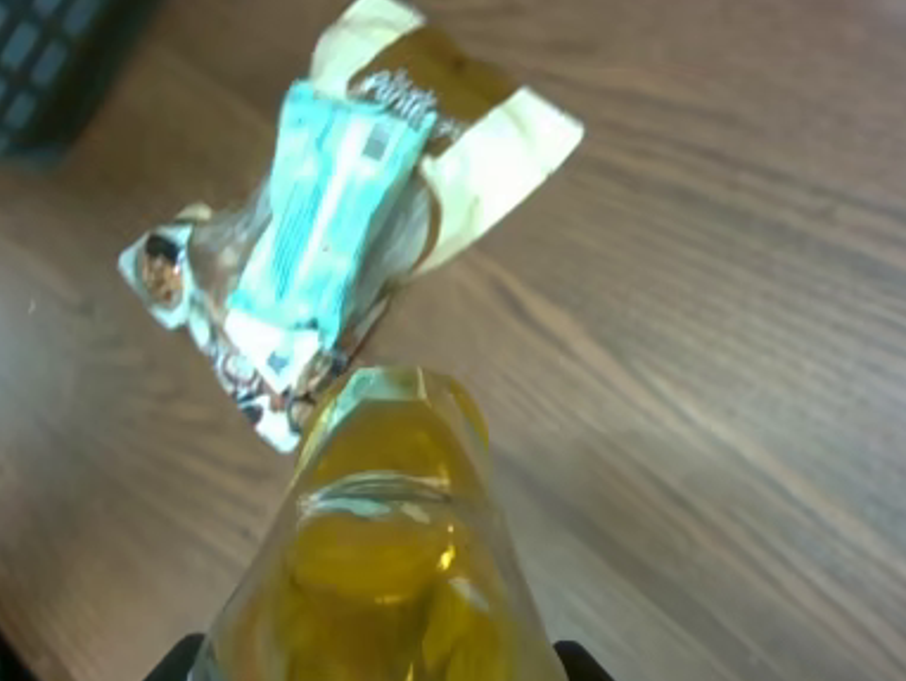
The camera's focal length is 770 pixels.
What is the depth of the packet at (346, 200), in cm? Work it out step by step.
Physical span ≈ 21.1 cm
Edges: (204, 352), (477, 62)
Apparent span = √((477 − 204)² + (352 − 62)²) = 398 px
Distance from the camera = focal length × physical span / apparent span = 770 × 21.1 / 398 = 40.8 cm
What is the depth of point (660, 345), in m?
0.354
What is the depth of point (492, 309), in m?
0.389
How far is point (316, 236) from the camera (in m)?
0.371
